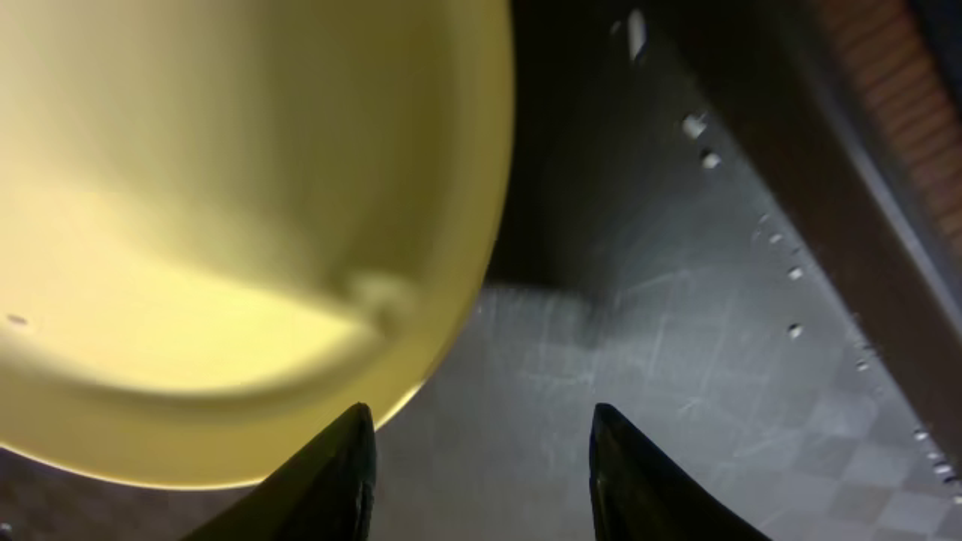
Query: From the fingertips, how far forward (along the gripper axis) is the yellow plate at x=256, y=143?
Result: Roughly 0.034 meters
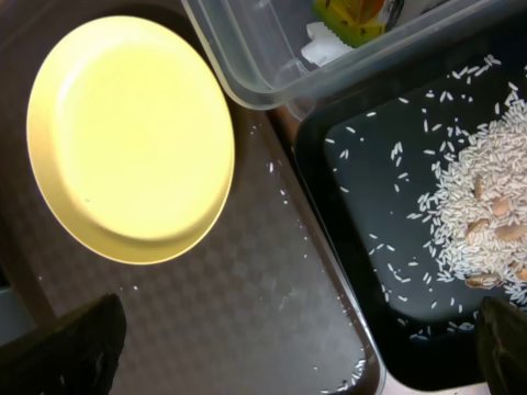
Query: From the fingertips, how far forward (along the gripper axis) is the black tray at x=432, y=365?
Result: Roughly 0.104 meters
